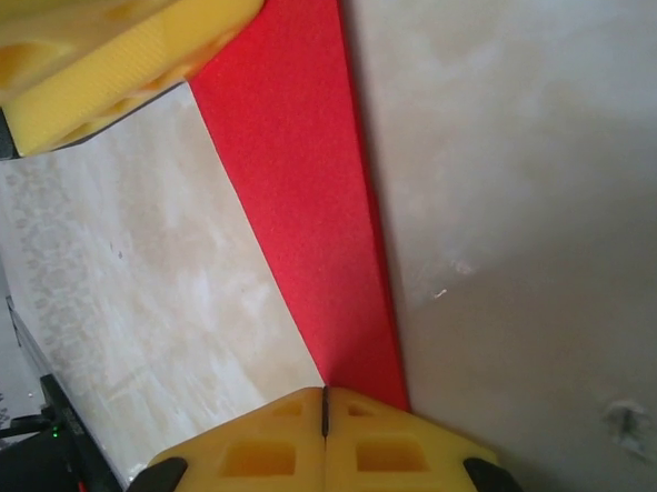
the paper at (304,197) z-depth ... 8.3 cm
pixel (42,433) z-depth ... 36.5 cm
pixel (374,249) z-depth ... 7.4 cm
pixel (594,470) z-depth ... 5.7 cm
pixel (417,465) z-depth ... 6.9 cm
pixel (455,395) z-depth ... 7.1 cm
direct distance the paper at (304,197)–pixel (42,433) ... 40.6 cm
